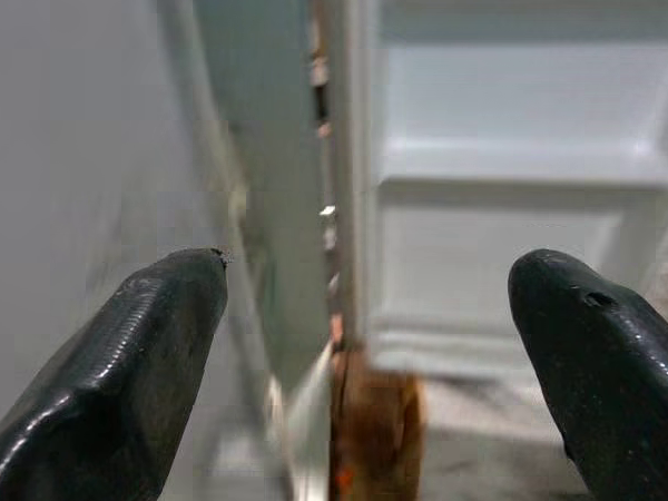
Depth of the point at (595, 396) from the viewer? Answer: It's roughly 72 mm from the lens.
Depth of the point at (177, 400) from the viewer? Answer: It's roughly 78 mm from the lens.
Depth of the point at (363, 134) from the viewer? Answer: It's roughly 486 mm from the lens.
Depth of the point at (327, 8) from the viewer? Answer: It's roughly 432 mm from the lens.
Depth of the point at (322, 86) from the viewer? Answer: It's roughly 471 mm from the lens.
Depth of the point at (389, 165) from the viewer? Answer: It's roughly 519 mm from the lens.
Estimate the distance that separates the point at (363, 134) and the point at (595, 396). Answer: Looks like 440 mm.
What's the length of the vector from the point at (128, 293) to the point at (322, 86)? Answer: Somewhere around 436 mm.
